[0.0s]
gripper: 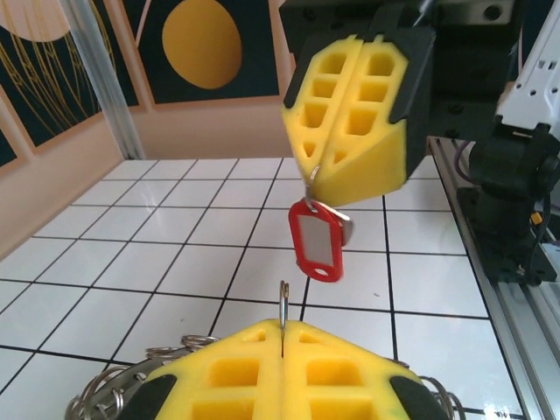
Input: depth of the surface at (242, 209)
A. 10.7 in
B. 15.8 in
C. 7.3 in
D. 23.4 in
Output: D
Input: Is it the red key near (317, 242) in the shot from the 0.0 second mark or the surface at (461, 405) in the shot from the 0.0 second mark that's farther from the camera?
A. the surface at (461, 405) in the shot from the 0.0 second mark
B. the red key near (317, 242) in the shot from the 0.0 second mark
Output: A
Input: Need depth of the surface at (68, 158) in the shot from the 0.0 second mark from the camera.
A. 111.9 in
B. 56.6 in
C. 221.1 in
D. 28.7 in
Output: D
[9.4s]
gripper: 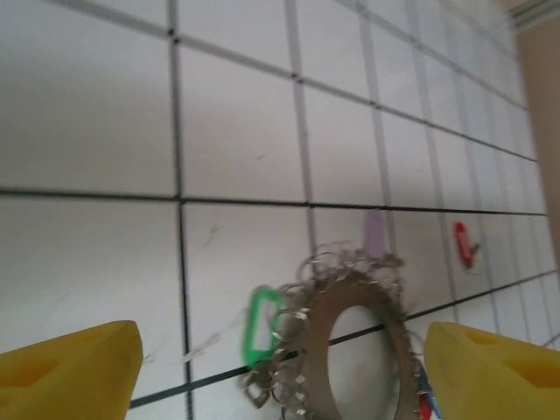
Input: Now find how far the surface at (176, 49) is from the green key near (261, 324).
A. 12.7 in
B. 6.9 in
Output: B
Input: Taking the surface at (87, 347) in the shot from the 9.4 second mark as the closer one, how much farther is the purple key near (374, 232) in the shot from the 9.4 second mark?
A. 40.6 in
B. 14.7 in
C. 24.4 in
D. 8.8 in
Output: D
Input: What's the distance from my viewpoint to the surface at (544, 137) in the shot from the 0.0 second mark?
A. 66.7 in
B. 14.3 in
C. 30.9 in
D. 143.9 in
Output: B
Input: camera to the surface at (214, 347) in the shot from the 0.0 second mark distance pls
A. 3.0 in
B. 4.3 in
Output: A
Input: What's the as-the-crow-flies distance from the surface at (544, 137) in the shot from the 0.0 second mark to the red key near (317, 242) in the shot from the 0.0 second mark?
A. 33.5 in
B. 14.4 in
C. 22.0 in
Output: B
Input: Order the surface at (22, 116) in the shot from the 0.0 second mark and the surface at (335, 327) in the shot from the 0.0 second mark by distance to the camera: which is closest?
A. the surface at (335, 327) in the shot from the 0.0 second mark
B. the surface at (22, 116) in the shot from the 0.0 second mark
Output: A
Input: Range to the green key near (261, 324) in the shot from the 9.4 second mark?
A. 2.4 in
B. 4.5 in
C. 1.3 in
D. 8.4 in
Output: D
